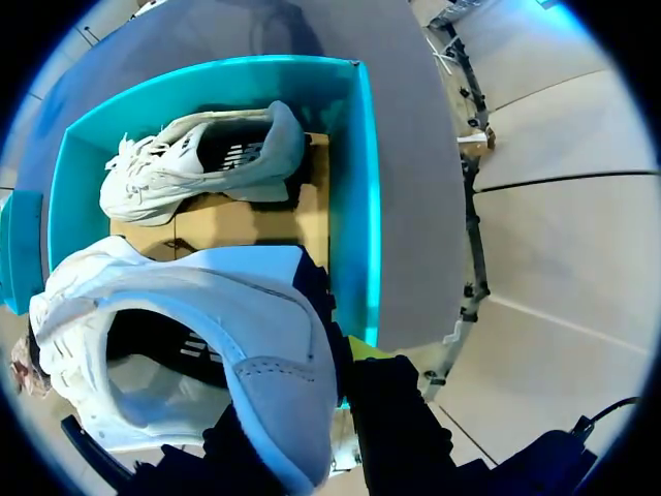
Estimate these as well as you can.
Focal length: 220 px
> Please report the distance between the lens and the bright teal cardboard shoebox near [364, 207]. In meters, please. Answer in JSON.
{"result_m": 0.153}
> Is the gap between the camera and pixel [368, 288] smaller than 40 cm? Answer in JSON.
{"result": true}
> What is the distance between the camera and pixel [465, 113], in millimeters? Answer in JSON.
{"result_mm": 1170}
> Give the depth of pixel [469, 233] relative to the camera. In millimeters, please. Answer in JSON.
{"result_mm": 1200}
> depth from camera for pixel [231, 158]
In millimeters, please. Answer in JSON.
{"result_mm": 208}
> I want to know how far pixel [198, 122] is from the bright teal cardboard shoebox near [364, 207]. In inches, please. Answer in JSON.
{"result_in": 6.8}
